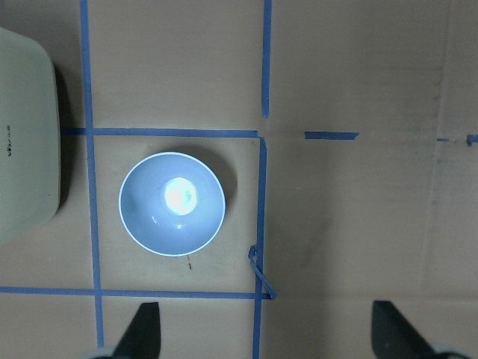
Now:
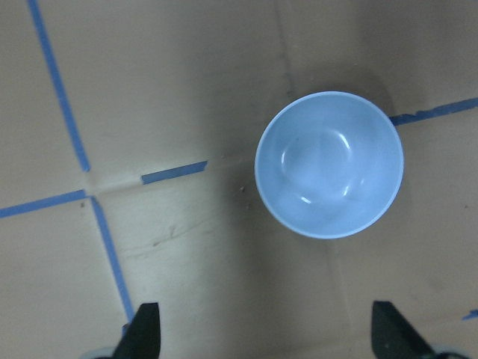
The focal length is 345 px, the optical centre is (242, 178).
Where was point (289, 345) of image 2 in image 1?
[373, 293]
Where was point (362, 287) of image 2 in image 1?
[443, 261]
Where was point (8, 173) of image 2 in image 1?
[203, 103]
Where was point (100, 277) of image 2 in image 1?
[246, 202]
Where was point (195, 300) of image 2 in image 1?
[313, 239]
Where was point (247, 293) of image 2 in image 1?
[355, 244]
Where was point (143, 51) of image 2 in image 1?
[338, 37]
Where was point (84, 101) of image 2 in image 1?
[280, 63]
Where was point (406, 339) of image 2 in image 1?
on the gripper
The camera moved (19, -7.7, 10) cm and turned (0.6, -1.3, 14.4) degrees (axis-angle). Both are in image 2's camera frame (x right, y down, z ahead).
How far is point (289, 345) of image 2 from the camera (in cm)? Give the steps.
Match in image 1: (373, 293)
Lens distortion: small
Corrected for the turn = (373, 293) rotated by (-0.6, 1.3, -14.4) degrees = (408, 260)
Parallax in x = 408 - 289 = 119 px
Pixels from centre = 408 - 242 = 166 px
Depth = (focal length * move right - pixels from centre * move ahead) / parallax = (345 * 19 - 166 * 10) / 119 = (6555 - 1660) / 119 = 4895 / 119 = 41.1 cm
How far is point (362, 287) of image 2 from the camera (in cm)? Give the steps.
Match in image 1: (443, 261)
Lens distortion: small
Corrected for the turn = (443, 261) rotated by (-0.6, 1.3, -14.4) degrees = (469, 212)
Parallax in x = 469 - 362 = 107 px
Pixels from centre = 469 - 242 = 227 px
Depth = (focal length * move right - pixels from centre * move ahead) / parallax = (345 * 19 - 227 * 10) / 107 = (6555 - 2270) / 107 = 4285 / 107 = 40.0 cm
